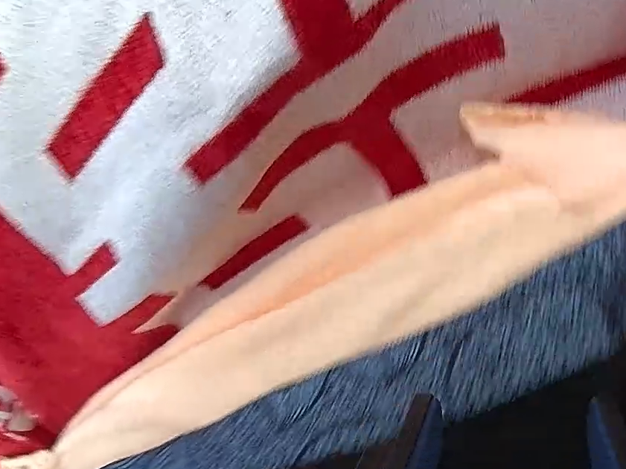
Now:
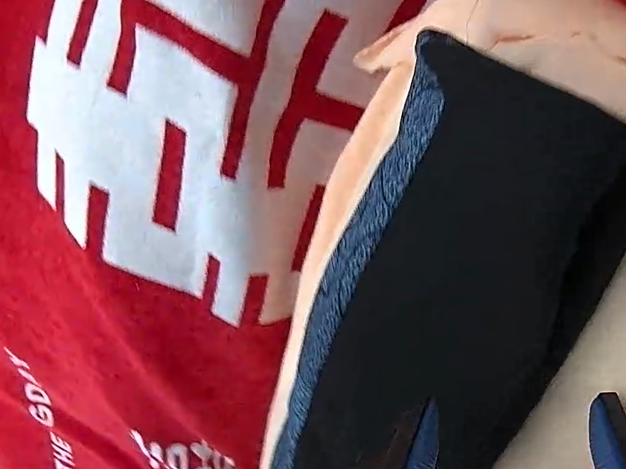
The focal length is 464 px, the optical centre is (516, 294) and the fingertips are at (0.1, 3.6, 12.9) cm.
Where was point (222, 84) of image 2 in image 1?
[280, 37]
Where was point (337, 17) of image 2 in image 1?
[495, 44]
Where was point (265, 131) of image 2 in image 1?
[289, 132]
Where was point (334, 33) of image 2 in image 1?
[472, 60]
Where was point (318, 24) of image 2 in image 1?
[465, 38]
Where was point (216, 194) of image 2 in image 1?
[163, 186]
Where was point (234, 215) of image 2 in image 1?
[172, 227]
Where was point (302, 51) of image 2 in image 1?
[417, 57]
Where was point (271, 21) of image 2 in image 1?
out of view
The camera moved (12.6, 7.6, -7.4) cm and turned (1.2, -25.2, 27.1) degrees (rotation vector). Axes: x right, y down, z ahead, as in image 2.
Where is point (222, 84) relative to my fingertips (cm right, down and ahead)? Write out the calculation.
Match in image 1: (280, 37)
Lens distortion: too large to triangulate
Estimated depth ~ 21.7 cm
Right of the camera ~ -17.8 cm
Down from the camera ~ -12.7 cm
From the fingertips = (right, down, depth) - fingertips = (-17.8, -12.7, 21.7) - (0.1, 3.6, 12.9) = (-17.9, -16.3, 8.8) cm
Is that point where the fingertips would close? no
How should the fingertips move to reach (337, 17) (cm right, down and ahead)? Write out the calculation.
Match in image 1: (495, 44)
Lens distortion: too large to triangulate
Estimated depth ~ 22.9 cm
Right of the camera ~ -10.8 cm
Down from the camera ~ -16.8 cm
From the fingertips = (right, down, depth) - fingertips = (-10.8, -16.8, 22.9) - (0.1, 3.6, 12.9) = (-10.9, -20.4, 10.0) cm
Is that point where the fingertips would close? no
